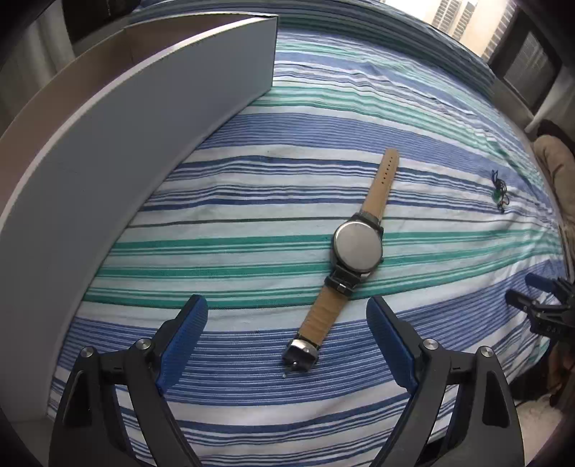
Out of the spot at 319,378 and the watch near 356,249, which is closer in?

The spot at 319,378 is the nearer one.

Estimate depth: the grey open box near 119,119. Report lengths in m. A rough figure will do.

I'd say 0.09 m.

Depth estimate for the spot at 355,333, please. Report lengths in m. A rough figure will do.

It's roughly 0.13 m from the lens.

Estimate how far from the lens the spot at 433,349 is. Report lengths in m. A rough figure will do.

Depth: 0.06 m.

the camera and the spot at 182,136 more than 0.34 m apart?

Nope

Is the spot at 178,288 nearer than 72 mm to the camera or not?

Nope

